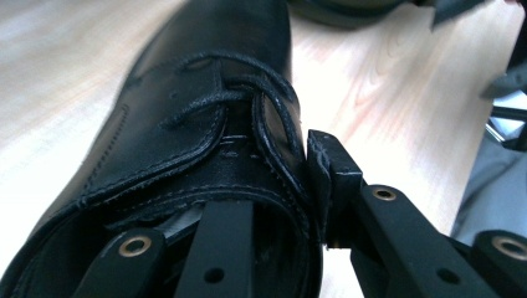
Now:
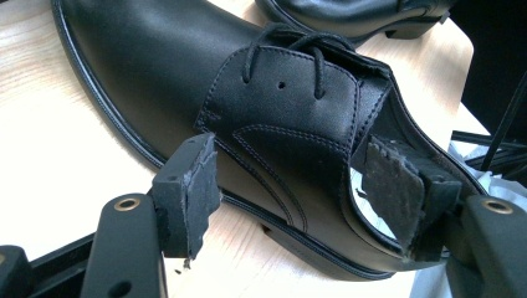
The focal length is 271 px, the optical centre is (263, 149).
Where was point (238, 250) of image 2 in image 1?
hidden
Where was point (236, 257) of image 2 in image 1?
hidden
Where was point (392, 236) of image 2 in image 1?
hidden
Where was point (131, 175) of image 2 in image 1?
hidden
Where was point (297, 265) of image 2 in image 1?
hidden
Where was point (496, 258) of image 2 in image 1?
on the gripper
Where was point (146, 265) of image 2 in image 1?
on the gripper
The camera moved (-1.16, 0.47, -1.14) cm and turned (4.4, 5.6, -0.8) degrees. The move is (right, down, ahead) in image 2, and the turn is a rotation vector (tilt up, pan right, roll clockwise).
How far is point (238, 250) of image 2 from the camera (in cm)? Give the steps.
In image 1: hidden, so can't triangulate
Depth by eye: about 17.4 cm
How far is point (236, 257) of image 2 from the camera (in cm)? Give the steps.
In image 1: hidden, so can't triangulate
Depth by eye: about 17.2 cm
